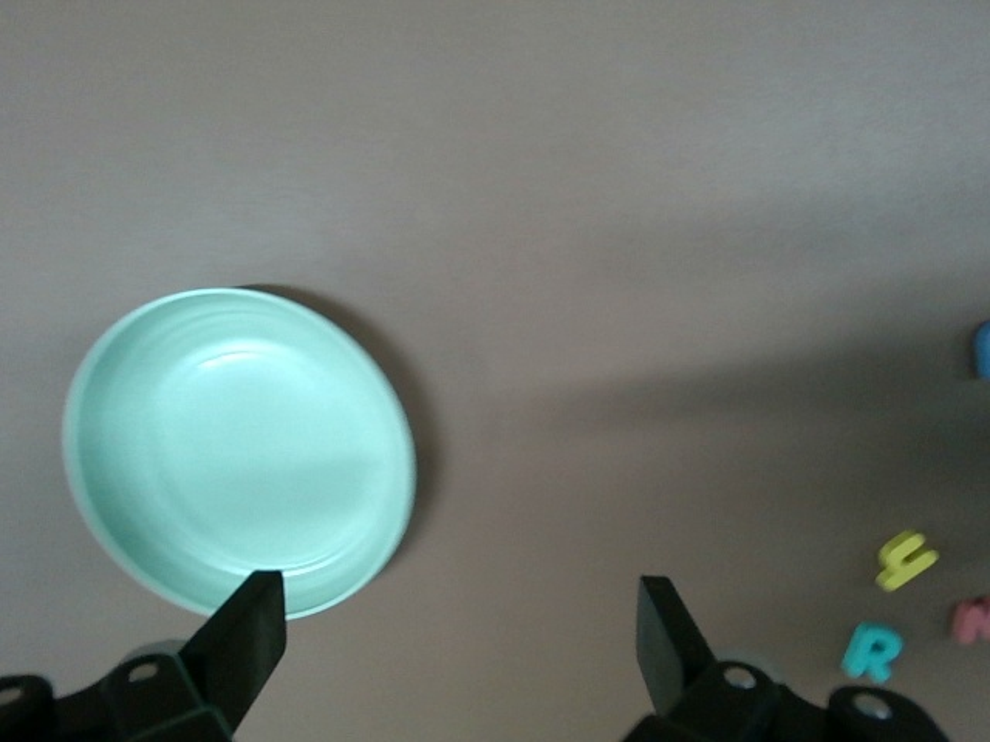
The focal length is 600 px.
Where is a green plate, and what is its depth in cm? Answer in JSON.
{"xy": [238, 439], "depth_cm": 35.7}
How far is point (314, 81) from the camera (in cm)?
31.6
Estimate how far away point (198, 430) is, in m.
0.357
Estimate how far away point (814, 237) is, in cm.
32.3
